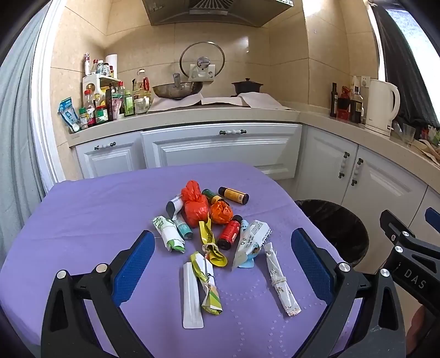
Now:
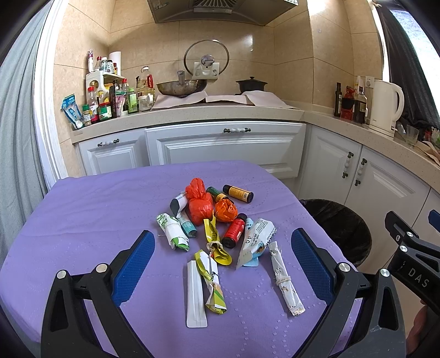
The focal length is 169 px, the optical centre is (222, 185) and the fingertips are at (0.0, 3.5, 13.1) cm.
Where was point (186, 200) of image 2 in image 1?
[181, 203]
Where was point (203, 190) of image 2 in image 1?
[198, 192]
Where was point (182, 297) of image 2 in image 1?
[178, 298]
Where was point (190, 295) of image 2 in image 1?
[186, 296]
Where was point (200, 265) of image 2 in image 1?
[196, 266]
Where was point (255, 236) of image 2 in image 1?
[250, 238]
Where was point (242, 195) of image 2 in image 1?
[237, 197]
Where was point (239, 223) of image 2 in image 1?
[234, 225]
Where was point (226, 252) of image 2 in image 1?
[221, 254]
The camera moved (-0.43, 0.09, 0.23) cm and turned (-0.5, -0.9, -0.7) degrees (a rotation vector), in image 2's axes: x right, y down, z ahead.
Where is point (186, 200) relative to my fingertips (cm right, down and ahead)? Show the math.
Same point in image 1: (181, 203)
Lens distortion: small
Without the rotation = (181, 203) rotated by (0.5, 0.9, 0.7) degrees = (184, 201)
Disparity in x = 184 − 186 = -2 px, too small to triangulate
Estimated depth ≈ 31.9 cm
Right of the camera ≈ -6.9 cm
Down from the camera ≈ 3.0 cm
From the fingertips = (right, down, depth) − fingertips = (-6.9, 3.0, 31.9) − (0.0, 3.5, 13.1) = (-6.9, -0.5, 18.8) cm
Would the fingertips close on that exact spot? no
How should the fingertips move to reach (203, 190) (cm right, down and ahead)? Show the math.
Same point in image 1: (198, 192)
Lens distortion: small
Without the rotation = (198, 192) rotated by (0.5, 0.9, 0.7) degrees = (201, 190)
Disparity in x = 201 − 203 = -2 px, too small to triangulate
Estimated depth ≈ 31.5 cm
Right of the camera = (x − centre x) × depth ÷ focal length = (203 − 222) × 31.5 ÷ 169 = -3.5 cm
Down from the camera = (y − centre y) × depth ÷ focal length = (190 − 185) × 31.5 ÷ 169 = 0.9 cm
From the fingertips = (right, down, depth) − fingertips = (-3.5, 0.9, 31.5) − (0.0, 3.5, 13.1) = (-3.5, -2.6, 18.4) cm
Would the fingertips close on that exact spot? no
